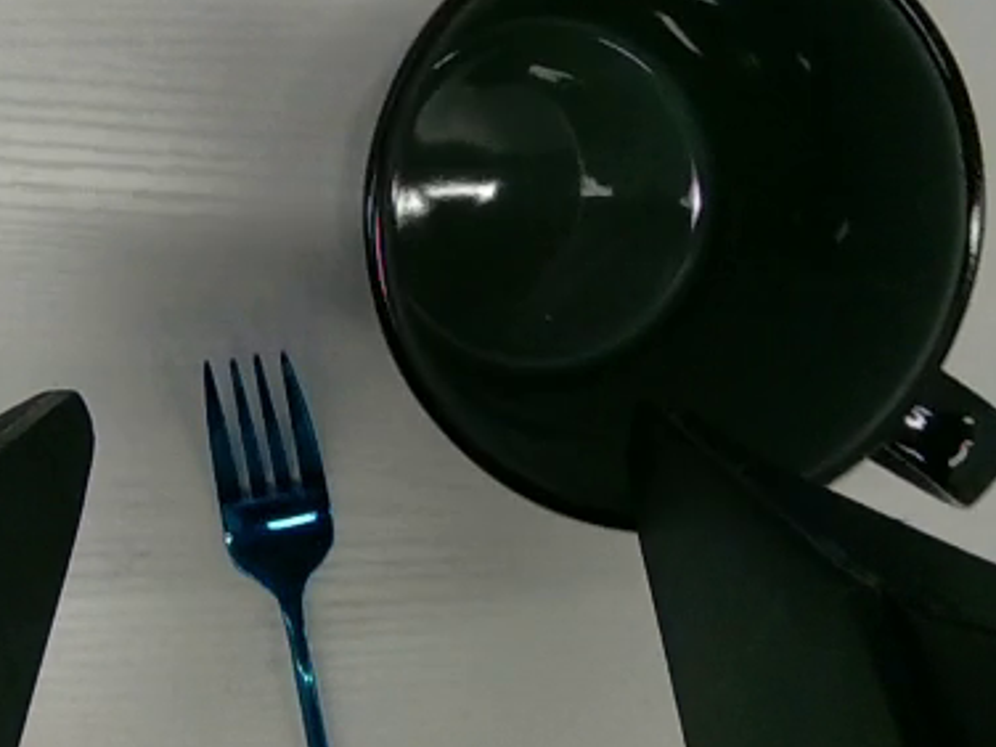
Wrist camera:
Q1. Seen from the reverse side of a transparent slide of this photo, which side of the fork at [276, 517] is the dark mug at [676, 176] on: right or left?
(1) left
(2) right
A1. 1

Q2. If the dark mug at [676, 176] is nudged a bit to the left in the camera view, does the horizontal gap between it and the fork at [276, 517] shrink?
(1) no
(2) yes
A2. 2

